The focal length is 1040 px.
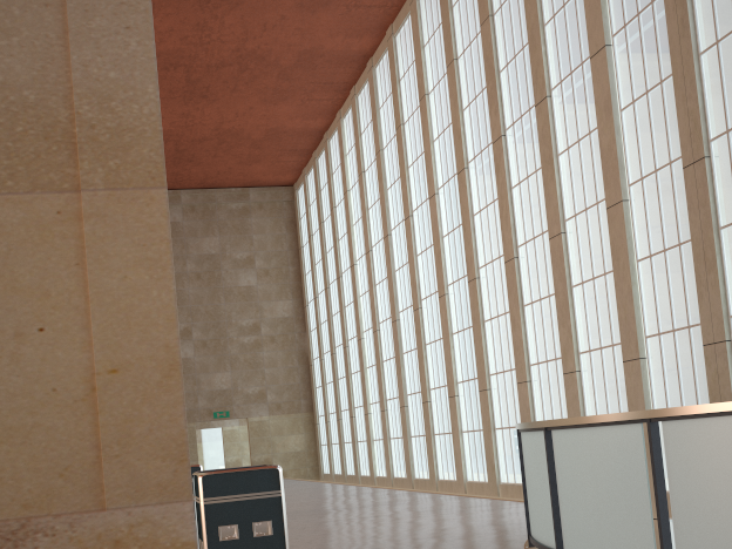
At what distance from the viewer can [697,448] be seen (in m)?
9.34

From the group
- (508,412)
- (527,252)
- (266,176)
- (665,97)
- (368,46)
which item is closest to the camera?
(665,97)

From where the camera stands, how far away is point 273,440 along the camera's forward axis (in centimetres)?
6042

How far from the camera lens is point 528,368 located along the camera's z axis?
94.5 feet

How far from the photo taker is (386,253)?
42.9 metres

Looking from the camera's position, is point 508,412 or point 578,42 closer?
point 578,42

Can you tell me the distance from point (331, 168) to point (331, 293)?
21.8 feet

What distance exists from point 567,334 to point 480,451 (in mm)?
8446

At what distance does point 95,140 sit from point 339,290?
4529cm

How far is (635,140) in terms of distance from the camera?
22652 millimetres

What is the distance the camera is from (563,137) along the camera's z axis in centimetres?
2619

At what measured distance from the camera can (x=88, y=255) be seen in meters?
6.79

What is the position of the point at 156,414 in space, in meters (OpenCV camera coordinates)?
(-1.36, 0.91, 6.71)

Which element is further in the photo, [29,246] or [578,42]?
[578,42]

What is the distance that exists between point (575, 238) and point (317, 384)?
36307 millimetres

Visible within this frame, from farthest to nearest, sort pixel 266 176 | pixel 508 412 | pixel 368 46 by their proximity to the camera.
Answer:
pixel 266 176 > pixel 368 46 > pixel 508 412

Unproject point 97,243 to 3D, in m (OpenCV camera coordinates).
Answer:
(-1.73, -0.19, 6.82)

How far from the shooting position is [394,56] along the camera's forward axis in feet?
132

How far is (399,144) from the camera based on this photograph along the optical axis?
1582 inches

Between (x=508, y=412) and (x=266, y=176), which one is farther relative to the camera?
(x=266, y=176)

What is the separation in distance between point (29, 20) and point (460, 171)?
27.0 metres

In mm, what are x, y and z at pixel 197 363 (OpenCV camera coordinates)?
(-9756, 5152, 60248)

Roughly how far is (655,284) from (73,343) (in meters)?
17.2
